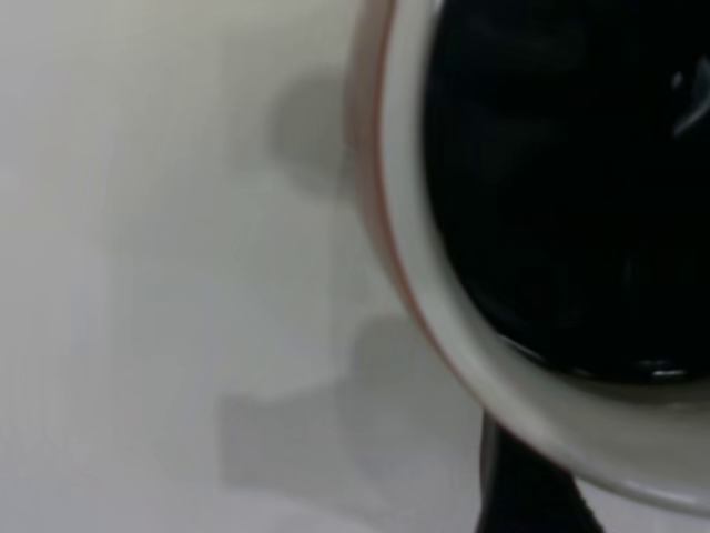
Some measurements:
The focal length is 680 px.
> The surface at x=173, y=170 is how far from the camera? Reply in plain English.
The surface at x=173, y=170 appears at a camera distance of 7.0 inches.
> Distance of the surface at x=26, y=19 relative to the surface at x=359, y=42? Reply in plain English.
distance from the surface at x=359, y=42 to the surface at x=26, y=19 is roughly 3.4 inches
> Find the distance between the surface at x=301, y=192 and the camera. Reply in plain English.
Along the camera's viewing axis, the surface at x=301, y=192 is 6.8 inches out.
> If I drew a straight line from the surface at x=333, y=282 to the surface at x=350, y=203, how long would it be? Reply in plain English.
Measured point to point, the surface at x=333, y=282 and the surface at x=350, y=203 are 0.8 inches apart.
> depth of the surface at x=20, y=259
Reply in plain English.
The depth of the surface at x=20, y=259 is 7.4 inches.
> If I'm looking through this camera, how far away is the surface at x=350, y=203? Reply in plain English.
The distance from the camera to the surface at x=350, y=203 is 6.9 inches.
> How far off is the surface at x=359, y=42 from whoever took this picture? Reply in plain English.
The surface at x=359, y=42 is at a depth of 6.7 inches.
> Guess how far the surface at x=333, y=282 is from the lens. Reply in plain English.
Measured from the camera, the surface at x=333, y=282 is 6.9 inches away.
